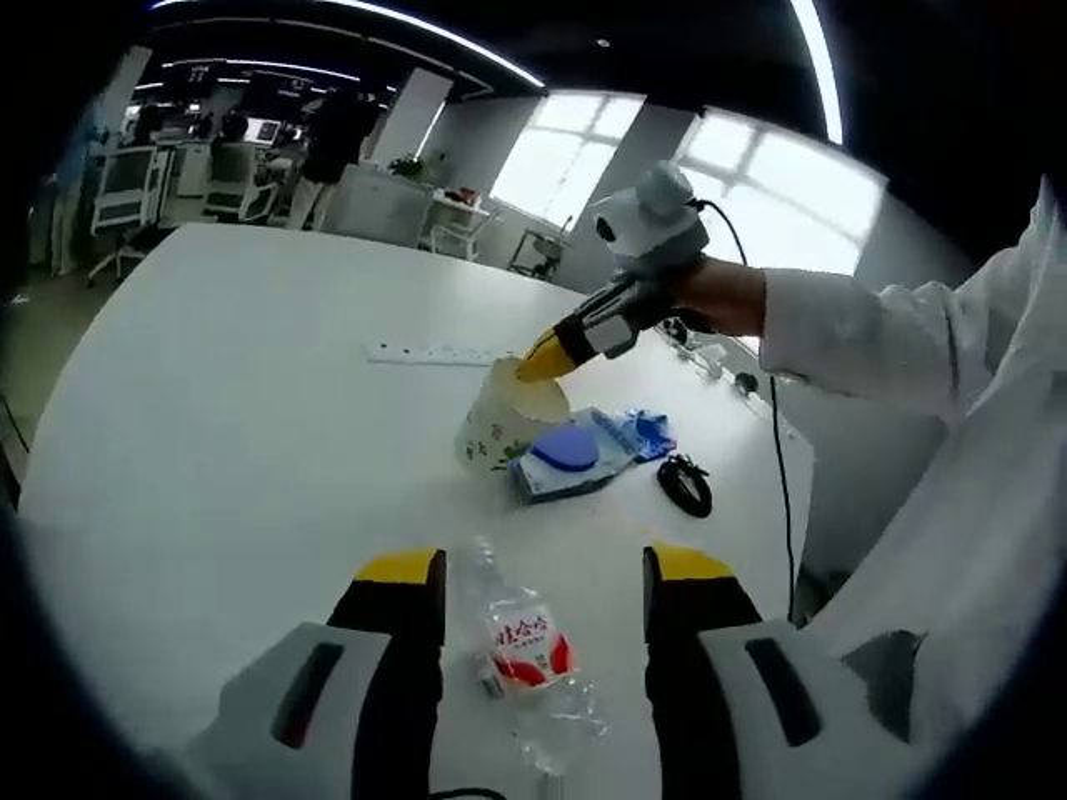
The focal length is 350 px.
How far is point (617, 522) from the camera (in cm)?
36.9
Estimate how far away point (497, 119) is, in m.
4.095
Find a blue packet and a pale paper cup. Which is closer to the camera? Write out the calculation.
Blue packet: pixel (576, 459), depth: about 41.0 cm
Pale paper cup: pixel (497, 430), depth: about 25.6 cm
Comparison: 25.6 < 41.0
Closer to the camera: pale paper cup
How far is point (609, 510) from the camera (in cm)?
38.0
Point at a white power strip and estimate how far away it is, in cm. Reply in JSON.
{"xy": [425, 355], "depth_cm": 47.1}
